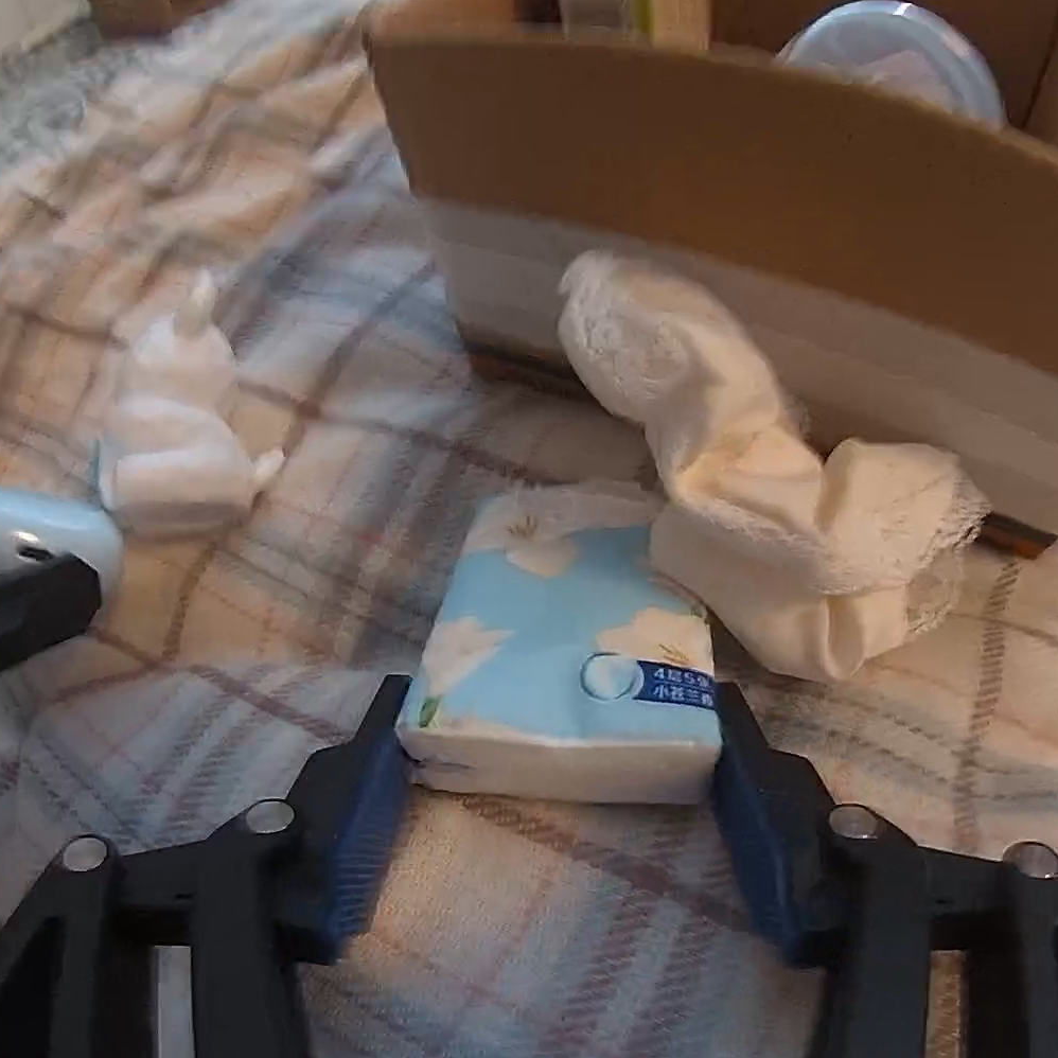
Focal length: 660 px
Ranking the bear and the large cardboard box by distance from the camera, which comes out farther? For the bear versus the large cardboard box, the deeper object is the bear.
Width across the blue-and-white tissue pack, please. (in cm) Width-wise, the blue-and-white tissue pack comes in at 5.1 cm.
